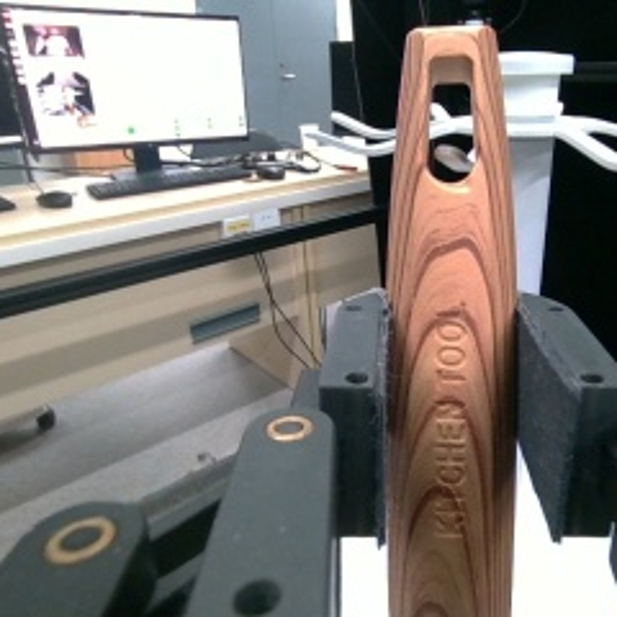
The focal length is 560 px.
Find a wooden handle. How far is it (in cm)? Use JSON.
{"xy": [453, 235], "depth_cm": 9.5}
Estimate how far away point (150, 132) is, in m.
1.57
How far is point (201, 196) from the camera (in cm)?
143.3
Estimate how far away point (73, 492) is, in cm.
147.1
